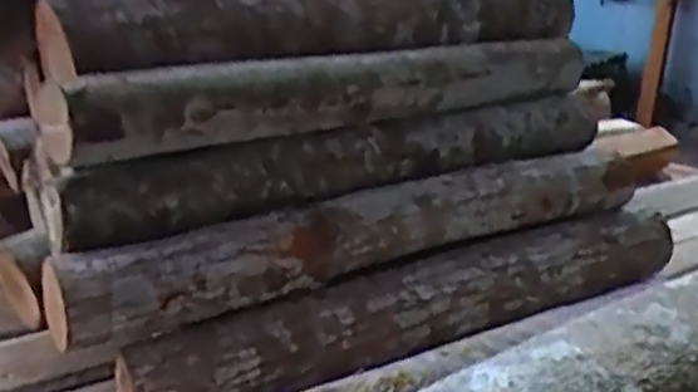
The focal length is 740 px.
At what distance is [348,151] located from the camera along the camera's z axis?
1.217 metres

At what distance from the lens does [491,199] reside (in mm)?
1321

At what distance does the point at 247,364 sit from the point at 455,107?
0.607 metres

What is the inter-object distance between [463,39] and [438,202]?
0.358 metres

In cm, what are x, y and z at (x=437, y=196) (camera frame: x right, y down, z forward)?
(15.1, 0.1, 125.6)

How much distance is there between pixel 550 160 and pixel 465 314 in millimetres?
395

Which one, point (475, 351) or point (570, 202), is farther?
point (570, 202)

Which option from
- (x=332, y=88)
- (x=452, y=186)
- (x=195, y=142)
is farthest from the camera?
(x=452, y=186)

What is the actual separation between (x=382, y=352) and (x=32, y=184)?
683mm

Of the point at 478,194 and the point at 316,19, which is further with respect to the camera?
the point at 478,194

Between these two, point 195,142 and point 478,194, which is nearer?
point 195,142

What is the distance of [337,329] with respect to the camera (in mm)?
1111

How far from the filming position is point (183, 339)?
1.063 meters

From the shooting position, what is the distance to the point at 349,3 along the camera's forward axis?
1.219m

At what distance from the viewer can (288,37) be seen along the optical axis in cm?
119.6

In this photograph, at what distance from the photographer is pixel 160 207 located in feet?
3.470

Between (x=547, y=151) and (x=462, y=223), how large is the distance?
0.944ft

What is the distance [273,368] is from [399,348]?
0.217 meters

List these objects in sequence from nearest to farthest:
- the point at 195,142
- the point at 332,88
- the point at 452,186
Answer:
1. the point at 195,142
2. the point at 332,88
3. the point at 452,186

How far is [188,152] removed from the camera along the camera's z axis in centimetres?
106.1

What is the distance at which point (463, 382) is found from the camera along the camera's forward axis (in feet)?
3.016

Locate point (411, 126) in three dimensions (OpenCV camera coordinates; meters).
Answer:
(0.109, -0.122, 1.298)

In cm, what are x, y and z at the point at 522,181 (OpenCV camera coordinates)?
(31.5, -2.6, 133.9)
